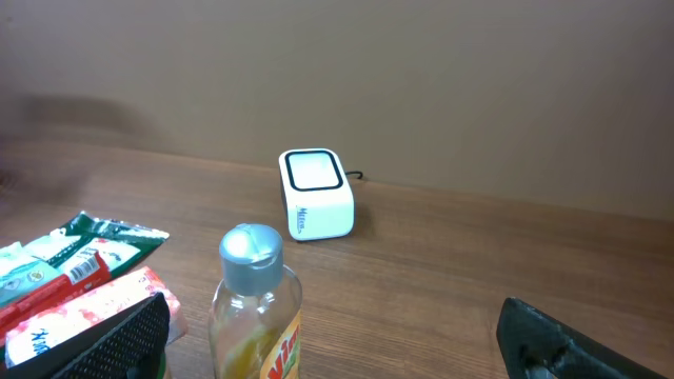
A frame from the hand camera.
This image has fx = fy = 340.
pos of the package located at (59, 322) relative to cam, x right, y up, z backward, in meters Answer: (-0.149, -0.073, -0.184)
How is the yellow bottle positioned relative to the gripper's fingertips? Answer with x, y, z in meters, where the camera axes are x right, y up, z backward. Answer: (-0.040, -0.031, -0.079)
